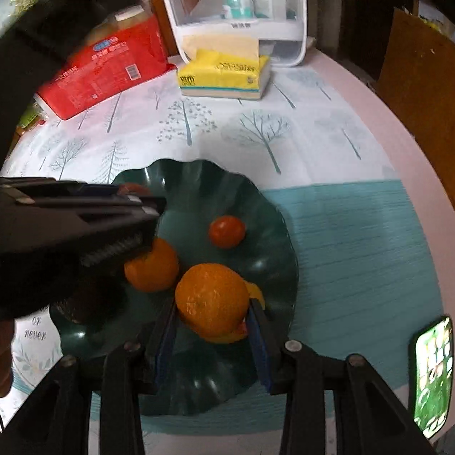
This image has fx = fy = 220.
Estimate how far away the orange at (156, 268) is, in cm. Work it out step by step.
Real size: about 4.2 cm
Edge pixels: (134, 287), (175, 252)
Size in pixels = sqrt((175 - 134)^2 + (287 - 252)^2) = 54 px
Distance from the camera = focal length * real size / size in pixels = 220 * 4.2 / 54 = 17.1 cm
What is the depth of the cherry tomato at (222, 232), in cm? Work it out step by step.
Real size: about 3.0 cm
Edge pixels: (208, 232), (245, 232)
Size in pixels = 245 - 208 = 37 px
Distance from the camera = focal length * real size / size in pixels = 220 * 3.0 / 37 = 17.8 cm
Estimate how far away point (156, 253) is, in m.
0.160
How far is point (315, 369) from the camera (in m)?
0.063
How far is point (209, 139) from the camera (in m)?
0.252
